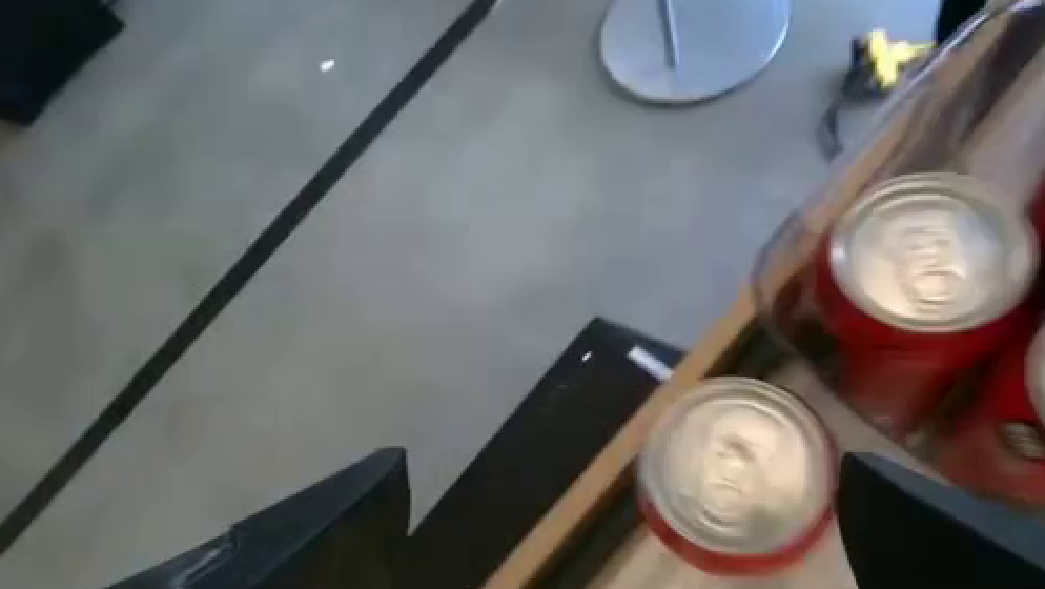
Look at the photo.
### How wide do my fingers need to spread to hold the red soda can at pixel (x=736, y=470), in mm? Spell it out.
fifty-nine millimetres

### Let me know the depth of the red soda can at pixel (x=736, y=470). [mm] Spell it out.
two hundred six millimetres

